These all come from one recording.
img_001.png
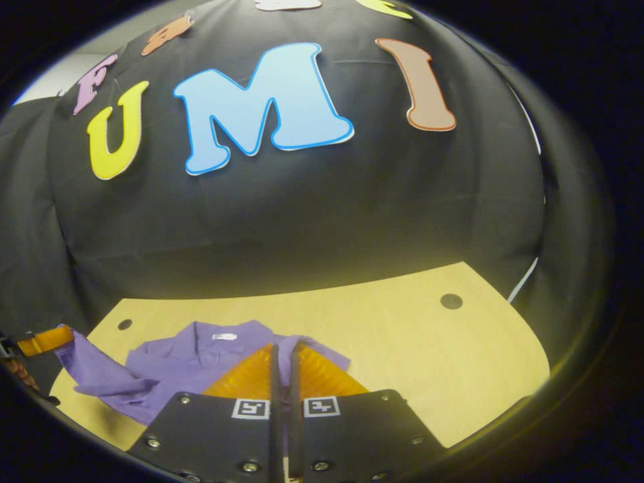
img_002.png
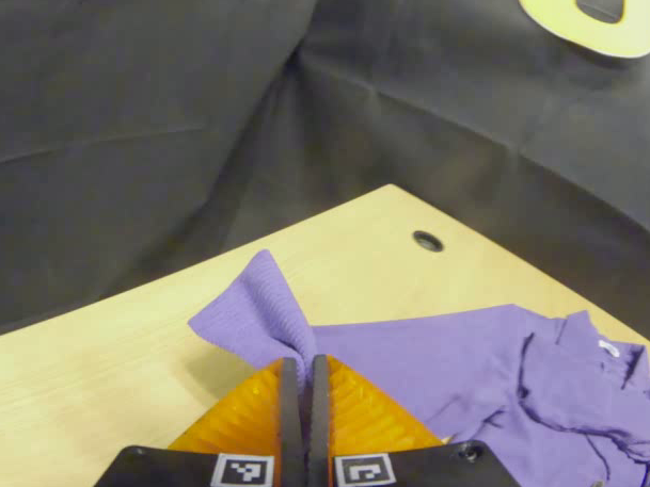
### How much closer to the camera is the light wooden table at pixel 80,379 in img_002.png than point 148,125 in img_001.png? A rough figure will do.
117 millimetres

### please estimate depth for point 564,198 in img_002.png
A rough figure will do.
538 millimetres

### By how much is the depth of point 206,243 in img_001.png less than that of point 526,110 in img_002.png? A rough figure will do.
101 millimetres

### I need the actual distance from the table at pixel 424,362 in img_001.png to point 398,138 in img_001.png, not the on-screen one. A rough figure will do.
452 millimetres

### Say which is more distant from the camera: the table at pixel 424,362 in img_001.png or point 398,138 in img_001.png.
Point 398,138 in img_001.png

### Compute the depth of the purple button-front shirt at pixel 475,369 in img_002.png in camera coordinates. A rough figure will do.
330 millimetres

